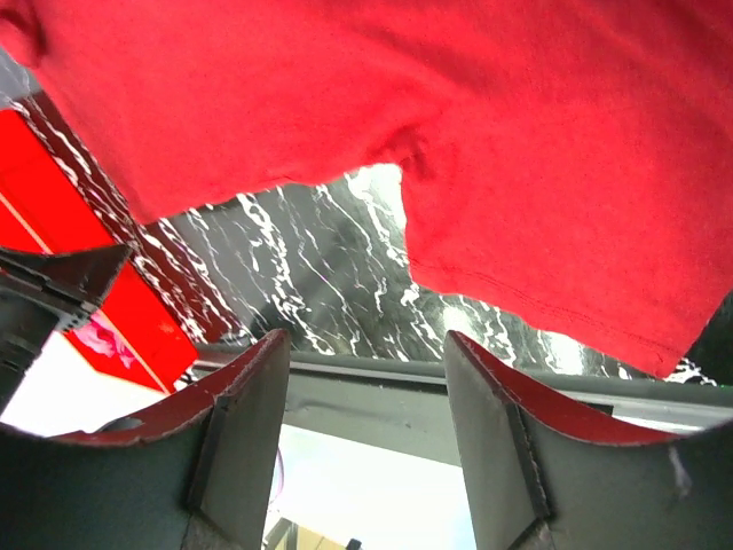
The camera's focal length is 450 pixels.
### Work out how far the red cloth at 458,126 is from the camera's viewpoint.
roughly 25.5 cm

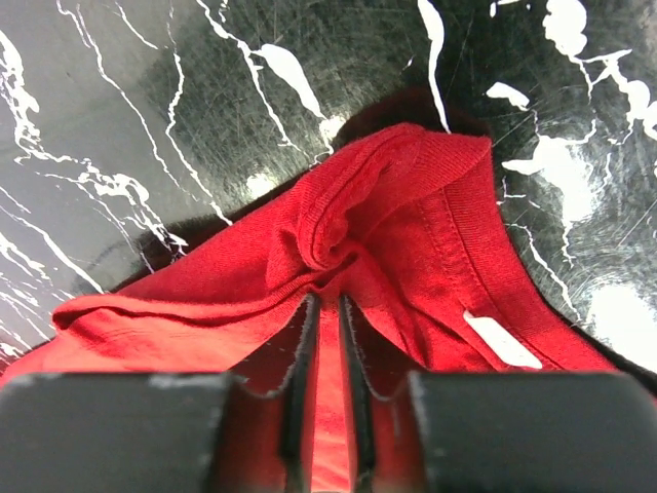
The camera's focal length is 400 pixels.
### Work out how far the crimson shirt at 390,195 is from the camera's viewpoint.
roughly 13.0 cm

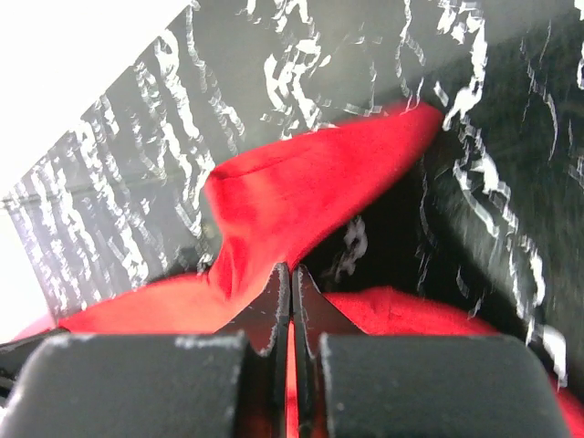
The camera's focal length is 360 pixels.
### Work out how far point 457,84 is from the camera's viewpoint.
roughly 17.9 cm

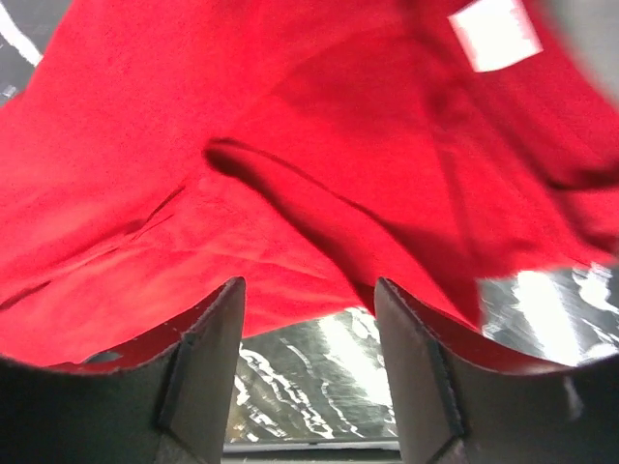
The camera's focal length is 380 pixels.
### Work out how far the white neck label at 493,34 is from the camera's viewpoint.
roughly 14.5 cm

